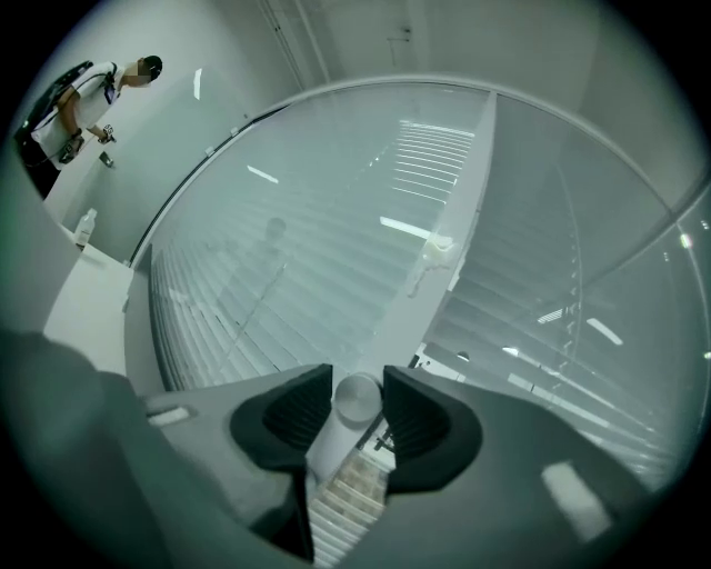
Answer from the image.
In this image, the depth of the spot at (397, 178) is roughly 9.5 inches.
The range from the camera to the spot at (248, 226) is 10.9 inches.
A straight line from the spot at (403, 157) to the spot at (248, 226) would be 12.6 inches long.
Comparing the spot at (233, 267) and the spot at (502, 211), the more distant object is the spot at (233, 267).
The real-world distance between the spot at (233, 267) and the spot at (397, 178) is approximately 11.9 inches.
